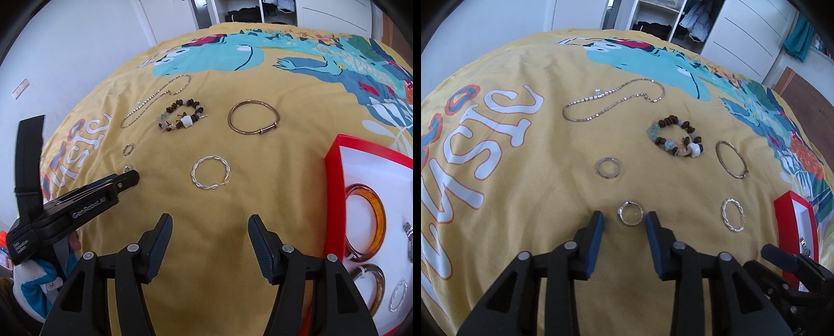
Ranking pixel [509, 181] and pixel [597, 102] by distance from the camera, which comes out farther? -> Pixel [597, 102].
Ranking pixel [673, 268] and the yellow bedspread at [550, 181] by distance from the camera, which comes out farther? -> The yellow bedspread at [550, 181].
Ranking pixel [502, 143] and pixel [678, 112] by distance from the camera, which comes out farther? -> Pixel [678, 112].
